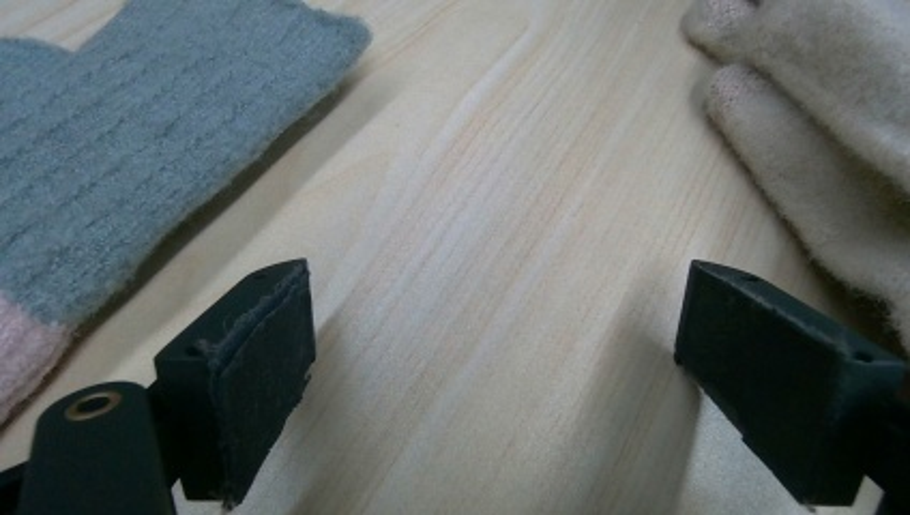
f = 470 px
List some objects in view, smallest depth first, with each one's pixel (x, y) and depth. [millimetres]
1. blue knitted sock: [108, 144], 113 mm
2. beige fabric glove: [814, 101], 116 mm

